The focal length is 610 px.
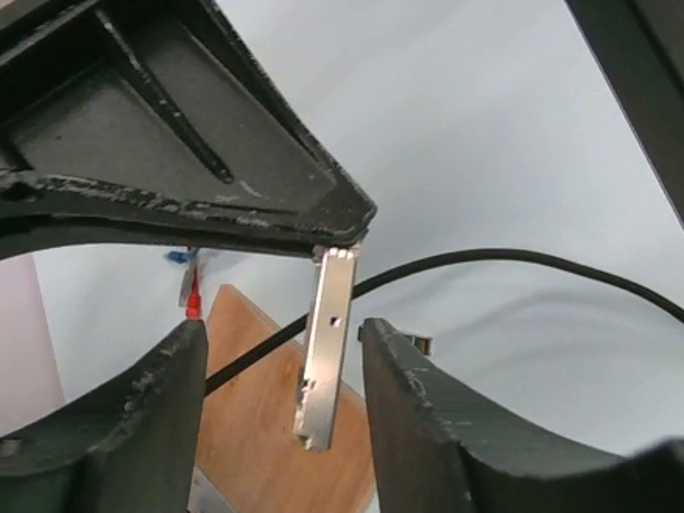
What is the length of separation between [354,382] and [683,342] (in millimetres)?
227

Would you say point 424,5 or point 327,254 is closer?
point 327,254

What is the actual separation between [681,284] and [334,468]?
279 millimetres

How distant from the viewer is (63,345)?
28.99 inches

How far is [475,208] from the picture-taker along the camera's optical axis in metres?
0.43

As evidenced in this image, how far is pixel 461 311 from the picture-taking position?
1.423 feet

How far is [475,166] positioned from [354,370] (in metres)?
0.18

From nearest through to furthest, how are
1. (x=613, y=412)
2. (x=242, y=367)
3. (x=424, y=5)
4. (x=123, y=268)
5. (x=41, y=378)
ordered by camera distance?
(x=242, y=367)
(x=613, y=412)
(x=424, y=5)
(x=123, y=268)
(x=41, y=378)

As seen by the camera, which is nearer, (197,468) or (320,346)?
(320,346)

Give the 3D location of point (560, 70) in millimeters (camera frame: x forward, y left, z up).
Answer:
(398, -137, 117)

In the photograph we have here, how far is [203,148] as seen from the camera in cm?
14.9

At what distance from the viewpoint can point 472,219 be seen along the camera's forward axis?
430mm

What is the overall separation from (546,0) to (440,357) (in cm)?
24.8

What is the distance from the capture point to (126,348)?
0.66 m

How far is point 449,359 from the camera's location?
1.439 ft

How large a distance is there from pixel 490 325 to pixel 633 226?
0.11 m

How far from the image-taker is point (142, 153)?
14.7cm

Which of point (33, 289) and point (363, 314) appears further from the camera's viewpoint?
point (33, 289)

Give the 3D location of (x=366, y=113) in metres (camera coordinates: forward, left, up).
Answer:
(0.481, -0.019, 0.112)

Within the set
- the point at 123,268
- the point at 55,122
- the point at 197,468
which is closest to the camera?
the point at 55,122

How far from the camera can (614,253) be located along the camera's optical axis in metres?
0.38

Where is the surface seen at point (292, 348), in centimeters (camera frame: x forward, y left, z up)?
(51.0, 4.2, -7.7)

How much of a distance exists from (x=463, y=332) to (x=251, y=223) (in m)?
0.31
